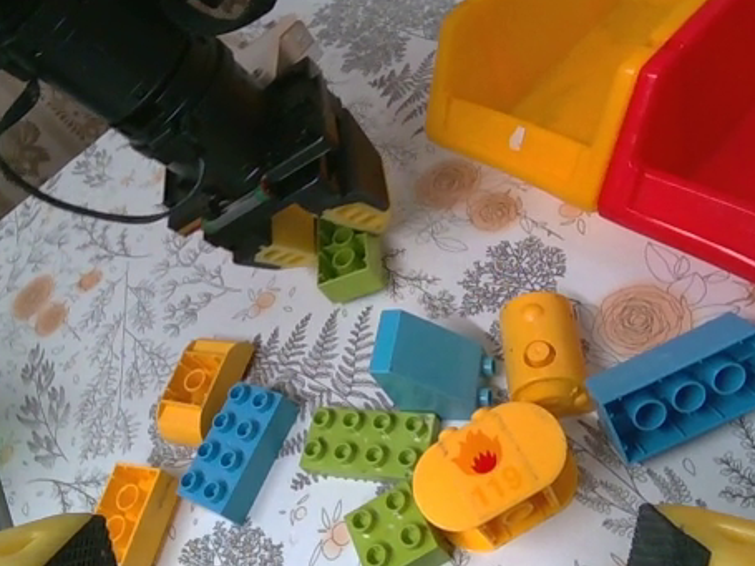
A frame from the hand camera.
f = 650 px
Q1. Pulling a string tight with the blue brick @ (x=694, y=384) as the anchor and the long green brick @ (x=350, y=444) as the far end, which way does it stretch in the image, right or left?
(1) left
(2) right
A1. 1

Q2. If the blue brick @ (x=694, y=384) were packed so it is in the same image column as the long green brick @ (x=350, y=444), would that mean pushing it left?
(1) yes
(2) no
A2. 1

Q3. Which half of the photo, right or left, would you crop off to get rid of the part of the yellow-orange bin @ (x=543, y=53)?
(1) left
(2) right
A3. 2

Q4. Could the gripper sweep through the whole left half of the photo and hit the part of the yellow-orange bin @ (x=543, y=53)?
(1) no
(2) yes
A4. 1

